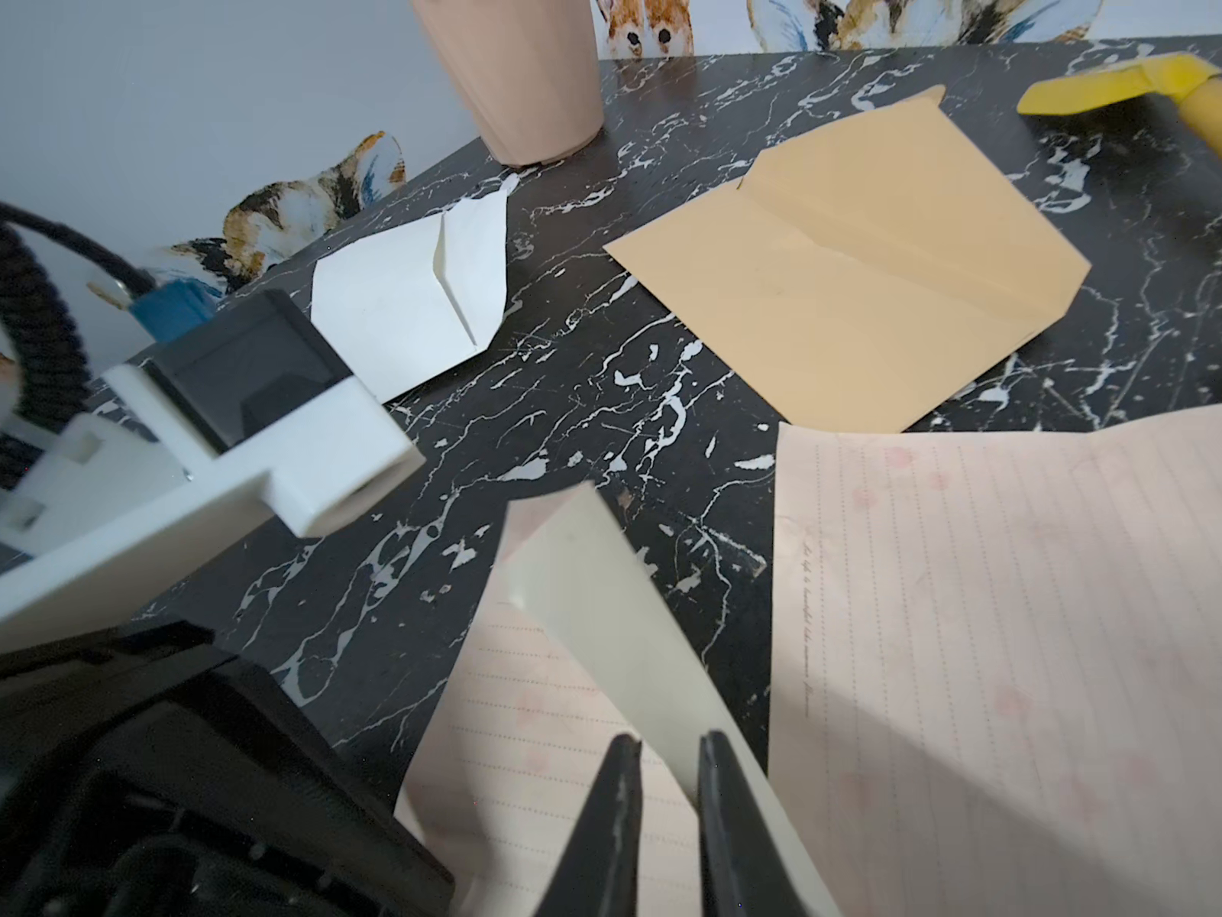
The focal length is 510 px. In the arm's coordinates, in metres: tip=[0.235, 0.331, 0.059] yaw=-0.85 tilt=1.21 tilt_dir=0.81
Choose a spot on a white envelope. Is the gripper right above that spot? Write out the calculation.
White envelope: pixel (410, 291)
Spot straight below the gripper: (717, 815)
Gap right in the picture ≈ -0.193 m
Gap up in the picture ≈ 0.283 m
Picture right, in the arm's axes = (cos(yaw), sin(yaw)) = (cos(-0.85), sin(-0.85)) = (0.660, -0.751)
Picture up, in the arm's axes = (-sin(yaw), cos(yaw)) = (0.751, 0.660)
Move = gap right * picture right + gap up * picture up = -0.193 * (0.660, -0.751) + 0.283 * (0.751, 0.660) = (0.085, 0.332) m
New position = tip + move = (0.235, 0.331) + (0.085, 0.332) = (0.320, 0.663) m
Distance to move = sqrt(0.085^2 + 0.332^2) = 0.343 m
Lined up (within 0.02 m)? 0.343 >= 0.02, so no
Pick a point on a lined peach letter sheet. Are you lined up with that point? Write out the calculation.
Lined peach letter sheet: pixel (1097, 695)
Spot straight below the gripper: (717, 815)
Gap right in the picture ≈ 0.099 m
Gap up in the picture ≈ 0.021 m
Picture right, in the arm's axes = (cos(yaw), sin(yaw)) = (cos(-0.85), sin(-0.85)) = (0.660, -0.751)
Picture up, in the arm's axes = (-sin(yaw), cos(yaw)) = (0.751, 0.660)
Move = gap right * picture right + gap up * picture up = 0.099 * (0.660, -0.751) + 0.021 * (0.751, 0.660) = (0.081, -0.060) m
New position = tip + move = (0.235, 0.331) + (0.081, -0.060) = (0.316, 0.271) m
Distance to move = sqrt(0.081^2 + (-0.060)^2) = 0.101 m
Lined up (within 0.02 m)? 0.101 >= 0.02, so no
